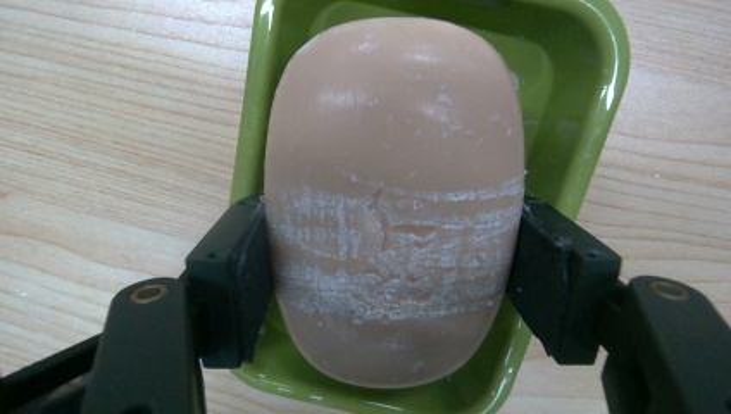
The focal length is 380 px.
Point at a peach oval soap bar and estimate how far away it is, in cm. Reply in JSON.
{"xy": [393, 163], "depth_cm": 6.6}
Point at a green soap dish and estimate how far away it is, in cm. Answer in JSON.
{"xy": [559, 38], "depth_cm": 9.6}
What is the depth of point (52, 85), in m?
0.135
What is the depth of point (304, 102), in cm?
6.9
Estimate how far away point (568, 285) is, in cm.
7.1
